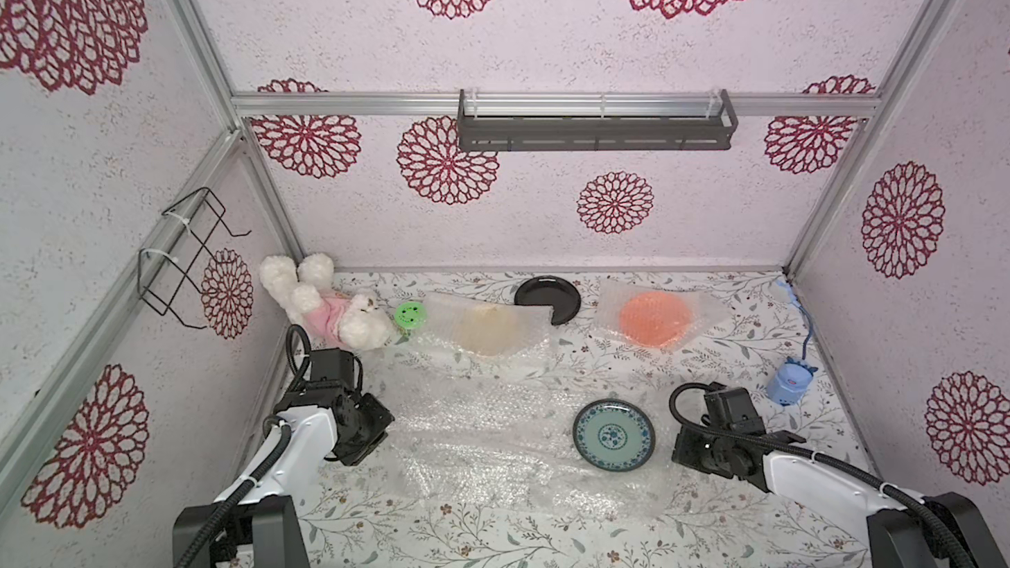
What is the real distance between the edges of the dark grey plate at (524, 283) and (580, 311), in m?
0.14
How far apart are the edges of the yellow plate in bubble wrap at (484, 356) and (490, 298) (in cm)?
15.7
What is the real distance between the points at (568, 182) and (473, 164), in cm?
20.4
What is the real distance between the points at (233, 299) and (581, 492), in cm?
74.3
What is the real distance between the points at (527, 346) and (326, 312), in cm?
40.2
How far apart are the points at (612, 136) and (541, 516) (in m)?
0.66
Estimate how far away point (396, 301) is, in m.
1.18
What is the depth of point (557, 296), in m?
1.16
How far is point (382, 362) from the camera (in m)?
1.05
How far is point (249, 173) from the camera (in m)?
1.03
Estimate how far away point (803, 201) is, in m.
1.14
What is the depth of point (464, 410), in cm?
95.5
